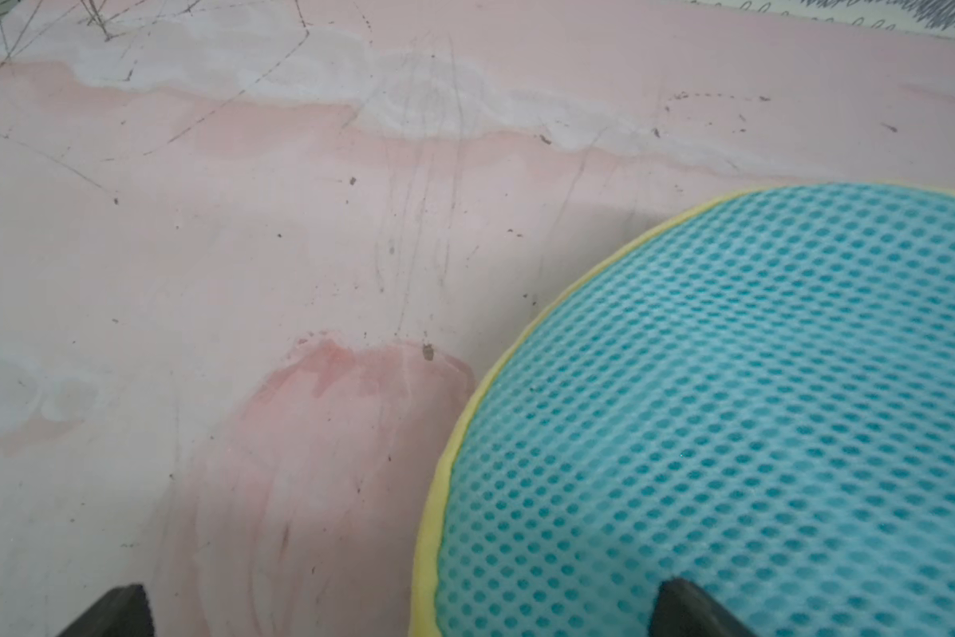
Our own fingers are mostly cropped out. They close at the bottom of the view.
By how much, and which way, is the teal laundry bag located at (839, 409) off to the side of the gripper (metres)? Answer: Right: 0.089 m.
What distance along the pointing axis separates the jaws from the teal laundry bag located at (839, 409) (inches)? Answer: Roughly 1.1 in.
